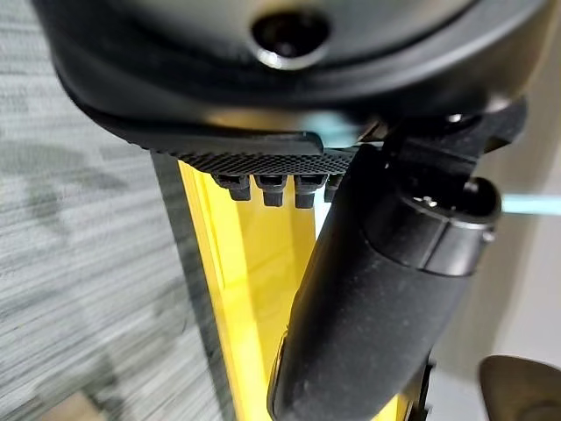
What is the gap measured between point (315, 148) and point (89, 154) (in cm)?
67.2

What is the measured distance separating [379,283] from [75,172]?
0.683 metres

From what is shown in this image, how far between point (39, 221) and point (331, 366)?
664mm

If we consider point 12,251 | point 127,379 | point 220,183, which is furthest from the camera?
point 127,379

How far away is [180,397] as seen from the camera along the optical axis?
0.839m

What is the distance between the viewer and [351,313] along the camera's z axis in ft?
0.214

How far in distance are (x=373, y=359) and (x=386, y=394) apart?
0.69 inches

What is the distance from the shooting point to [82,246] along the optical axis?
1.871 feet

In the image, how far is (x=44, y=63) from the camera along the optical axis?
48.2 cm

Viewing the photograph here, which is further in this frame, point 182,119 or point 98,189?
point 98,189

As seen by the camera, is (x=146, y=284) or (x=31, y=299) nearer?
(x=31, y=299)

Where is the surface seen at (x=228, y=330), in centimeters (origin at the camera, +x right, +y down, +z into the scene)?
(-16.9, 27.0, 68.0)

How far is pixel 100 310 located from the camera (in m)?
0.614

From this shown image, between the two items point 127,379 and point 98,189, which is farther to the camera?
point 127,379

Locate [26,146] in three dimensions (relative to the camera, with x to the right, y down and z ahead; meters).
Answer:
(-0.487, -0.140, 0.479)

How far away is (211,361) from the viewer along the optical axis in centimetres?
93.1

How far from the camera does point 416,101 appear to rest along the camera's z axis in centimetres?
4.5

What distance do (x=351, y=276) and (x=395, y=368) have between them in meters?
0.031

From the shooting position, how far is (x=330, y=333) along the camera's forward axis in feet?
0.226

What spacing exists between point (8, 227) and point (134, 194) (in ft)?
0.745

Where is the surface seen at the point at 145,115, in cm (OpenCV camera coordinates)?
(-2.8, -2.0, 5.0)

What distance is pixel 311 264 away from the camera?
0.245 feet

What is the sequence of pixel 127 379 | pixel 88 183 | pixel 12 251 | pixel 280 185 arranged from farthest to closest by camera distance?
pixel 127 379 → pixel 88 183 → pixel 12 251 → pixel 280 185
